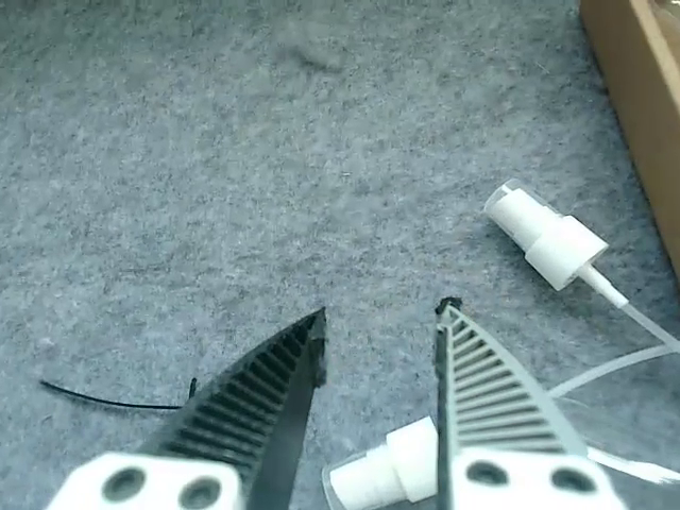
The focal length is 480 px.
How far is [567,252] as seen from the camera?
16.4cm

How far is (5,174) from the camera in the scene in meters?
0.256

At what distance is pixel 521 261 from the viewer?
18.5 cm

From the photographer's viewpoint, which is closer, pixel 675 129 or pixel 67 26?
pixel 675 129

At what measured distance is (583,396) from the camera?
0.166 m

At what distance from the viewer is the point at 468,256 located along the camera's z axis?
0.190m

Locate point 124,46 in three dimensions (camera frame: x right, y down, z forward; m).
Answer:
(-0.121, -0.117, 0.270)

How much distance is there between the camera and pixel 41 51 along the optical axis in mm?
283

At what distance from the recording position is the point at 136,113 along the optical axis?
0.252m

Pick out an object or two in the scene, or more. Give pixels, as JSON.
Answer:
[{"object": "thin black cable tie", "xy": [109, 403]}]

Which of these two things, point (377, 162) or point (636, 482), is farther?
point (377, 162)

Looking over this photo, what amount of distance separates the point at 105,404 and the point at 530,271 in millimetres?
181

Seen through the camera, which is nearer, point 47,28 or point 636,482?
point 636,482

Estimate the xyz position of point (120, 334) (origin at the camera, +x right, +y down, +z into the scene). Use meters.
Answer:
(-0.096, 0.035, 0.211)

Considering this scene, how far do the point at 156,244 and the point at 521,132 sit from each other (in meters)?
0.169

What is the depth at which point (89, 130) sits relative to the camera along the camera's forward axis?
25.4 centimetres

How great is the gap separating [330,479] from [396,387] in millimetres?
40

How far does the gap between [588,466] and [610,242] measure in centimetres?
13.0
